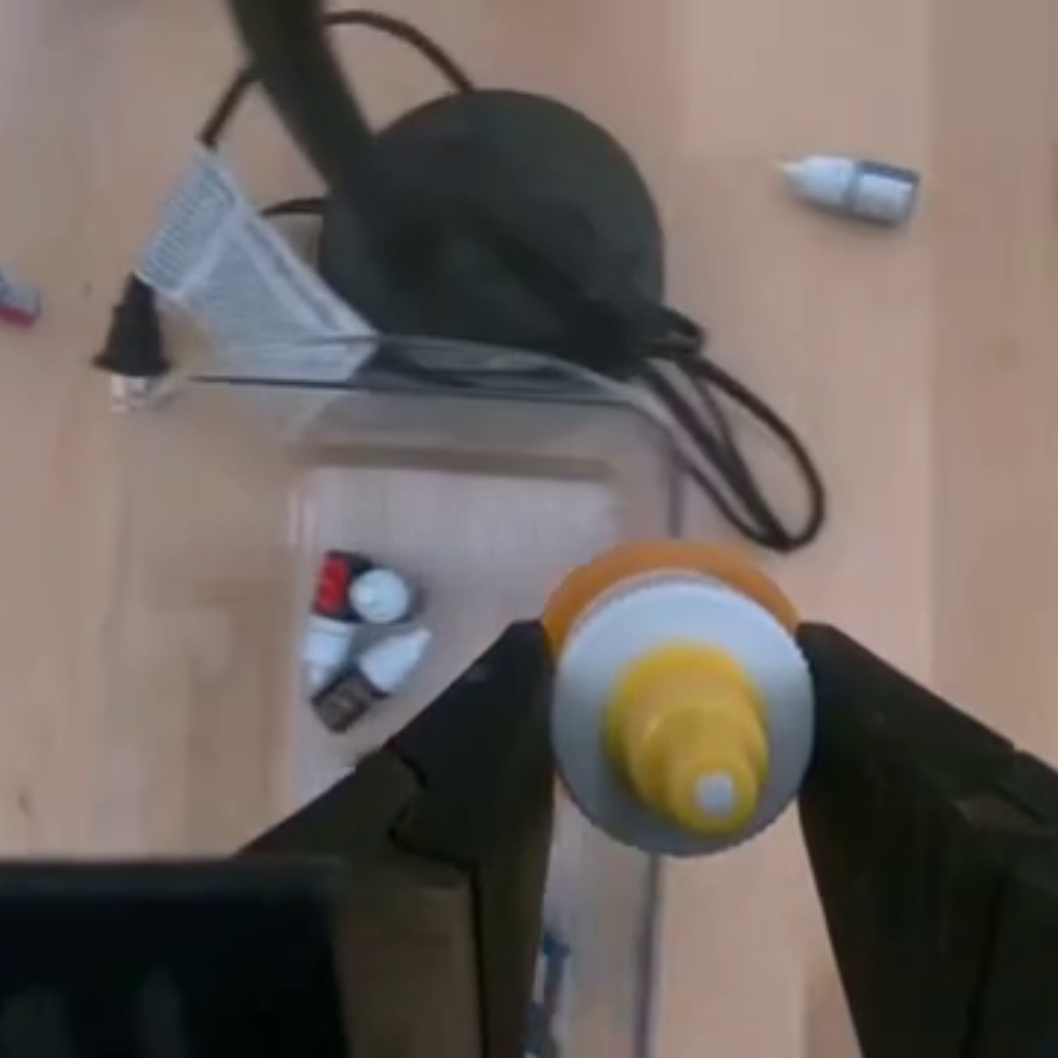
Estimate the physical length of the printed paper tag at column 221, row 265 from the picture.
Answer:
0.082 meters.
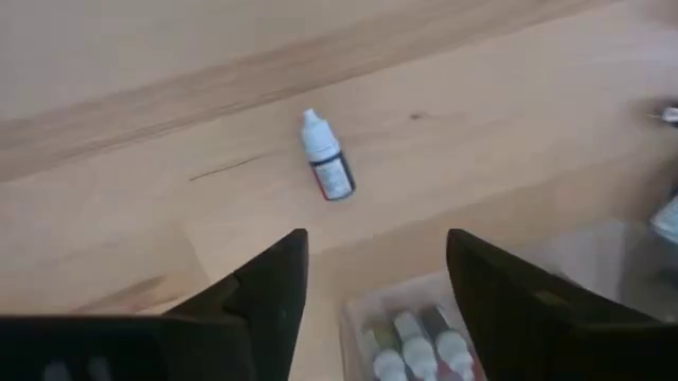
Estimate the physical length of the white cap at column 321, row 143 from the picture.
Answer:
0.026 meters.
